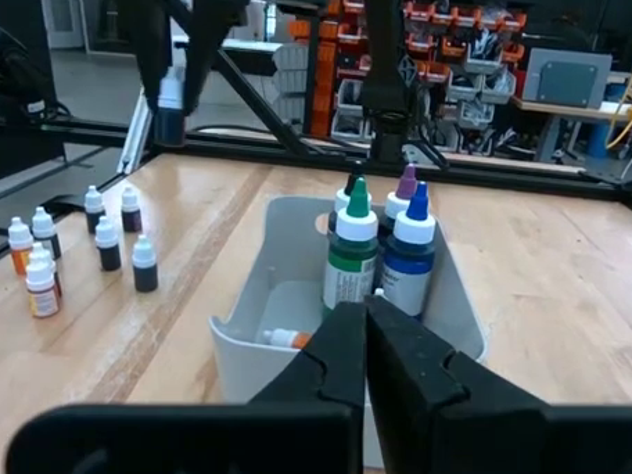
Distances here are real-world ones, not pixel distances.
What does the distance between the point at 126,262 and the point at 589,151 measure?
10.558ft

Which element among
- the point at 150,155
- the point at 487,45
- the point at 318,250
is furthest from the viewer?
the point at 487,45

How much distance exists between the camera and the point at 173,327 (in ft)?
1.115

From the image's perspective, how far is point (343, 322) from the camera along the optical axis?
0.090m

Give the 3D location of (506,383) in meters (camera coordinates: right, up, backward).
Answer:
(0.027, -0.021, -0.065)

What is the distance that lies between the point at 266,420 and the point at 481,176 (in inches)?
28.04

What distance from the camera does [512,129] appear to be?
7.244 feet

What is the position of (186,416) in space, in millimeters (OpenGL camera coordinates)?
(-10, -14, -37)

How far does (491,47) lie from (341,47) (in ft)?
2.241

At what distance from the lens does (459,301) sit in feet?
0.874

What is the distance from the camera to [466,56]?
1868 mm

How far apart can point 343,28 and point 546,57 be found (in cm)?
91.0

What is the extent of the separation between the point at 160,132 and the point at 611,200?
68.8 cm

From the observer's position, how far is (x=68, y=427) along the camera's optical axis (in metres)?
0.037

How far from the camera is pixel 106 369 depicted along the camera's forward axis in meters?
0.296

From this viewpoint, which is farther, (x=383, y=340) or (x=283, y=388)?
(x=383, y=340)

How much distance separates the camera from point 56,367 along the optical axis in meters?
0.294

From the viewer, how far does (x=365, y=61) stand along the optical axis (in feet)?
7.094

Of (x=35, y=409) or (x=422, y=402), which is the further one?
(x=35, y=409)

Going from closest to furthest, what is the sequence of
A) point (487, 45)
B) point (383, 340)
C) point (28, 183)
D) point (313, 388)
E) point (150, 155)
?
point (313, 388) → point (383, 340) → point (150, 155) → point (487, 45) → point (28, 183)

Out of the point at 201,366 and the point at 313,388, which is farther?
the point at 201,366

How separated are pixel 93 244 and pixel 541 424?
472mm

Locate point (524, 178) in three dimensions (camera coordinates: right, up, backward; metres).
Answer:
(0.322, 0.091, -0.694)
